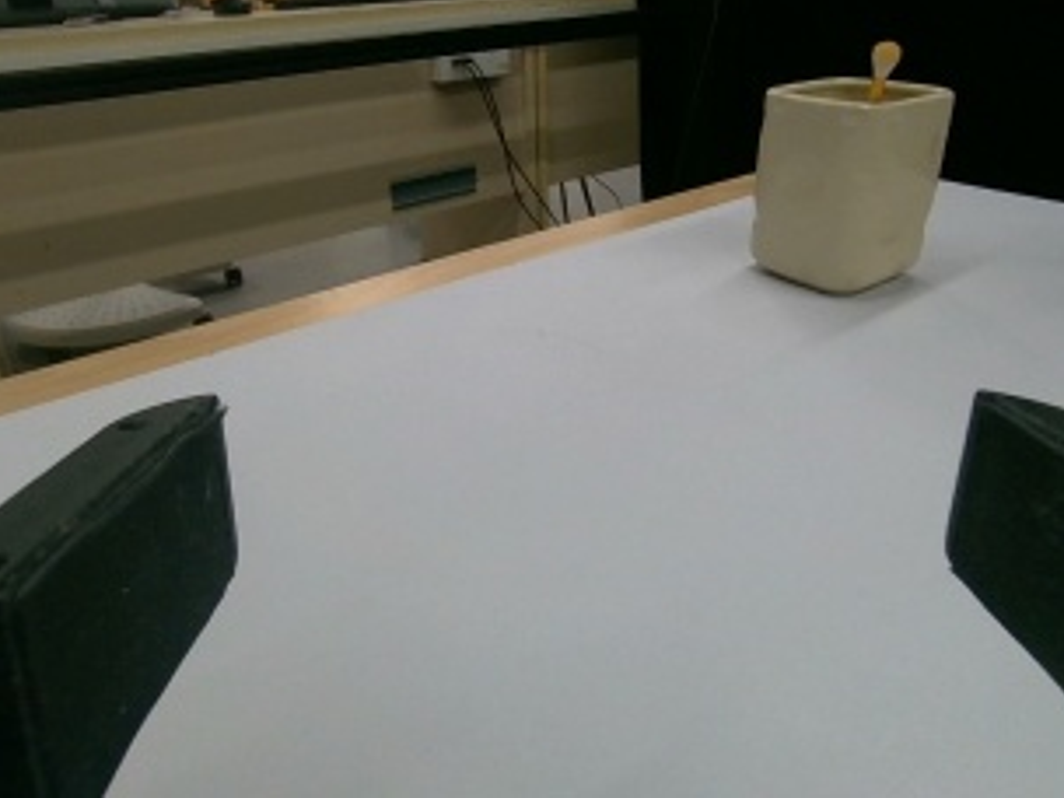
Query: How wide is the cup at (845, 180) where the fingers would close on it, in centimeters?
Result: Something like 10.0 cm.
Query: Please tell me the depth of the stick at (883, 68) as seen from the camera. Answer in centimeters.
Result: It's about 37.2 cm away.
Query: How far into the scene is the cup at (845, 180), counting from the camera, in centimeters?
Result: 40.6 cm, roughly.
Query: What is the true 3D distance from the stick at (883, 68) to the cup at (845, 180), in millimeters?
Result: It's about 58 mm.
